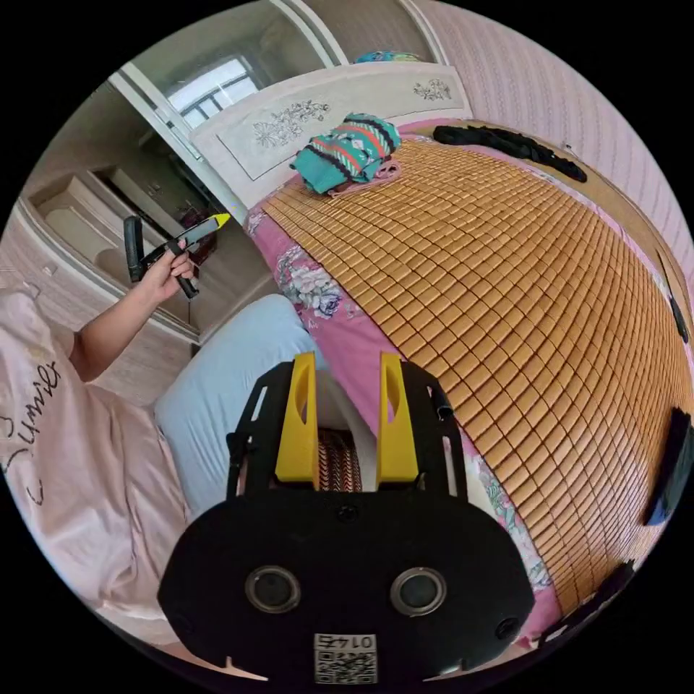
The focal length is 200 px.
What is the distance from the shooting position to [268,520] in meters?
0.04

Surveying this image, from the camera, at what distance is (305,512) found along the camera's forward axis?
0.04 metres

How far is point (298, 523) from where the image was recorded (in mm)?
41

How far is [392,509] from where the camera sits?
4.4 centimetres

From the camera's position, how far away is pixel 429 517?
0.04 meters

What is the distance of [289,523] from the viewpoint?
1.62 inches
